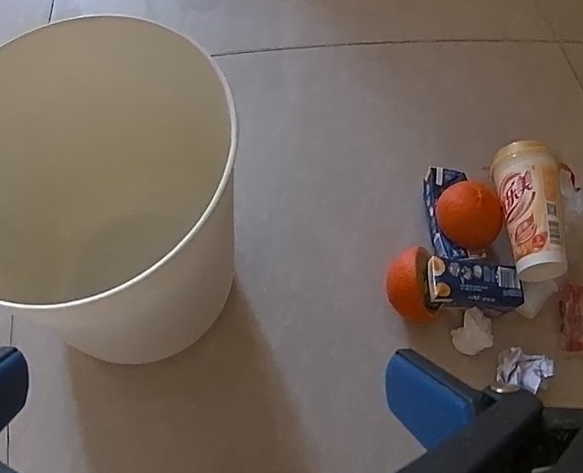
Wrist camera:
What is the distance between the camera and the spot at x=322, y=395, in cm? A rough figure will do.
52 cm
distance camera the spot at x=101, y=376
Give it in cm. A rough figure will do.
51 cm
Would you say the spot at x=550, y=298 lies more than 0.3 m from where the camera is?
yes
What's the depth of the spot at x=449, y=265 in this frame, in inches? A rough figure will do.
20 in
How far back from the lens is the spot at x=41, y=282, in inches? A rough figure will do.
19 in
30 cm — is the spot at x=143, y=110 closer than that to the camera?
no
